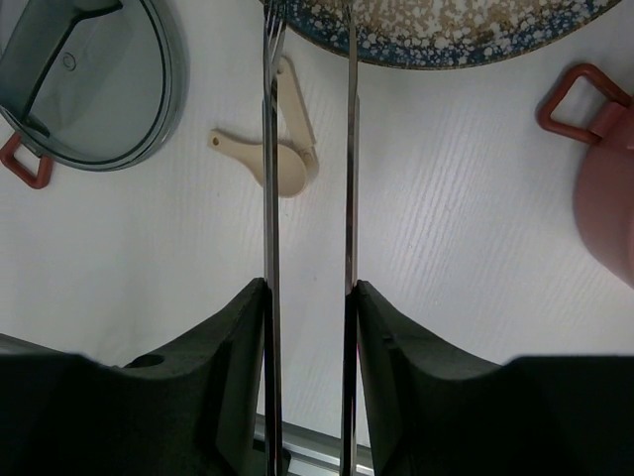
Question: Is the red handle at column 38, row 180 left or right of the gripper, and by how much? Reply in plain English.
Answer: Looks like 0.214 metres to the left.

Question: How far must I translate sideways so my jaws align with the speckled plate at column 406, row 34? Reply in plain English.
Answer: It's 0.050 metres to the right.

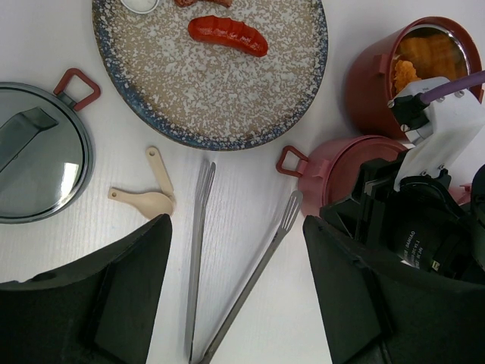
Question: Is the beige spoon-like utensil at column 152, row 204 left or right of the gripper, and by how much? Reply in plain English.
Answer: Looks like 0.105 metres to the left.

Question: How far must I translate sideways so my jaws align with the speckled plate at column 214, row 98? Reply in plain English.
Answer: It's 0.034 metres to the left.

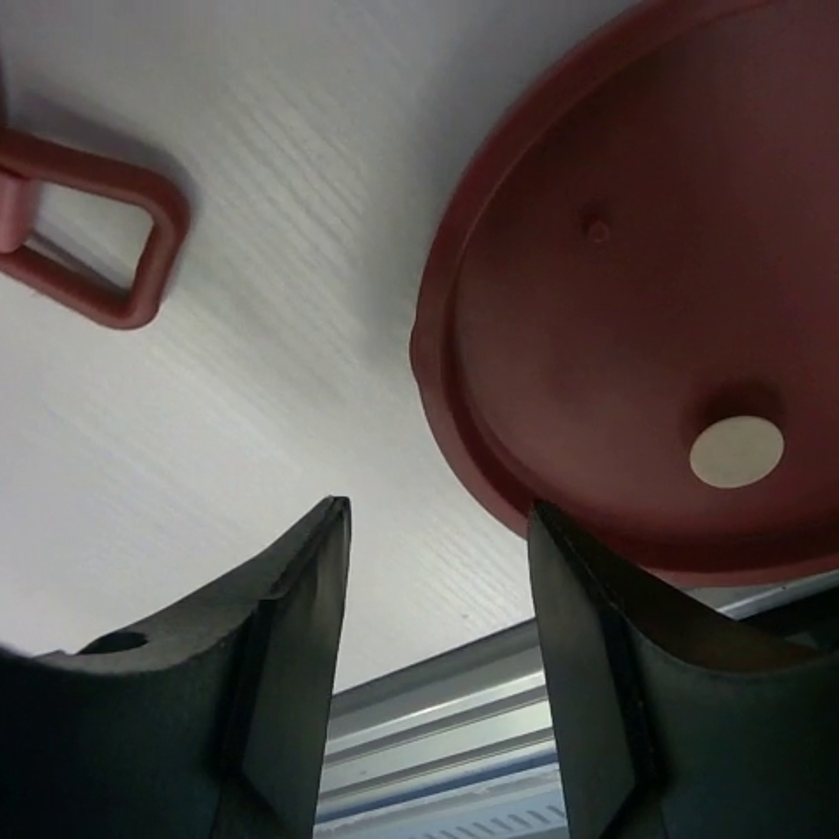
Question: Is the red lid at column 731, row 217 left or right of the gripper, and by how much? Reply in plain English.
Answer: Looks like 0.057 metres to the right.

